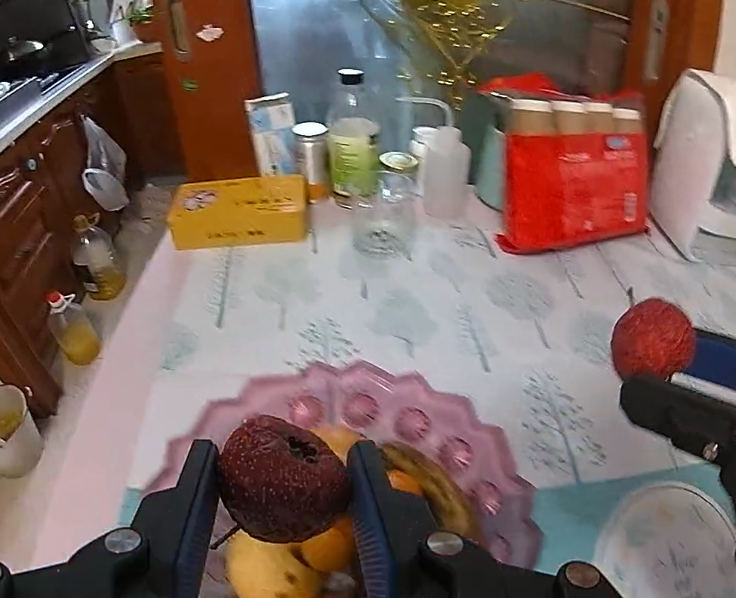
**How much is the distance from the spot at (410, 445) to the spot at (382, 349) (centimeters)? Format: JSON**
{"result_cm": 13.4}

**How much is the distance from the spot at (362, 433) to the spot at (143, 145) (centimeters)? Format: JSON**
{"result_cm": 206.4}

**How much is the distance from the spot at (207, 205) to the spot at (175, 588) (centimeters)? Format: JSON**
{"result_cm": 58.0}

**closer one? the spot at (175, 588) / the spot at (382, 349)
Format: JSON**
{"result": "spot at (175, 588)"}

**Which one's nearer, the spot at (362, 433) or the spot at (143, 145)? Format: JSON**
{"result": "spot at (362, 433)"}

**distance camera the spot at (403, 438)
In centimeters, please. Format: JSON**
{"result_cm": 36.2}

